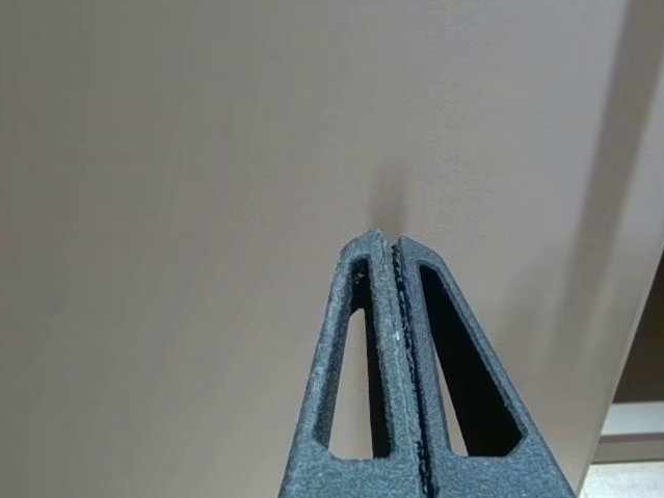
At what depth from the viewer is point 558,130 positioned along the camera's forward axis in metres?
0.479

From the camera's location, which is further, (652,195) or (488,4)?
(652,195)

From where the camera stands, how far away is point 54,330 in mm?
564

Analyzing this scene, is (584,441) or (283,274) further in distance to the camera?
(584,441)

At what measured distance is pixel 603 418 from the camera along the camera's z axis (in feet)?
2.240

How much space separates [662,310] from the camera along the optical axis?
3.376 feet

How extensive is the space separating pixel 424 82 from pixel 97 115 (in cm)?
21.7

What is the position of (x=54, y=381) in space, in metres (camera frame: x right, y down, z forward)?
(-0.248, 0.118, 0.600)

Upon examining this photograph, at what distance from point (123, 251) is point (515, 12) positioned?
1.061 feet

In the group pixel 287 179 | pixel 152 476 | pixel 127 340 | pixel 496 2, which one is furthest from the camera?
pixel 152 476

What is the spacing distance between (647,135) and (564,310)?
0.551 ft

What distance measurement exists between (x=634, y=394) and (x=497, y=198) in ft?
1.806

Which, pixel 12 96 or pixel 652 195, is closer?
pixel 12 96

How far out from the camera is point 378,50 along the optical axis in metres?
0.437

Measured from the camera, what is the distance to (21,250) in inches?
20.22

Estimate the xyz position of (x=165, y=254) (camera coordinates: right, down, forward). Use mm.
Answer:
(-128, 4, 523)

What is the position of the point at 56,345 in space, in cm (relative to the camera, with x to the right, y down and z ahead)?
(-23.5, 8.3, 57.4)

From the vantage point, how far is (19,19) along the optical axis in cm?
41.3

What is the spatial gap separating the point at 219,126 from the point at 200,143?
0.019 m

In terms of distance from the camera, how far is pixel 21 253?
51.5cm

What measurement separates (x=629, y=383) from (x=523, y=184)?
0.553 m

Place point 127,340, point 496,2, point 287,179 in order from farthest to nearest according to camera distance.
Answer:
point 127,340 > point 287,179 > point 496,2

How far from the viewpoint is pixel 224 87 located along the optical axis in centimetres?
44.6
